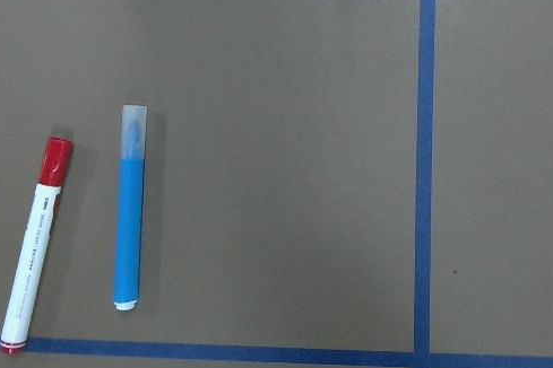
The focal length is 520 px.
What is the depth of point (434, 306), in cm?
33.5
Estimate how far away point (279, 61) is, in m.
0.348
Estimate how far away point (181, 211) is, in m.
0.348
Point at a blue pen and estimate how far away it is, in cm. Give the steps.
Position in the image: (134, 113)
Edge pixels: (125, 310), (135, 104)
Apparent span = sqrt((135 - 125)**2 + (310 - 104)**2) = 206 px
Physical span ~ 13.3 cm
Depth = focal length * physical span / apparent span = 520 * 13.3 / 206 = 33.6 cm
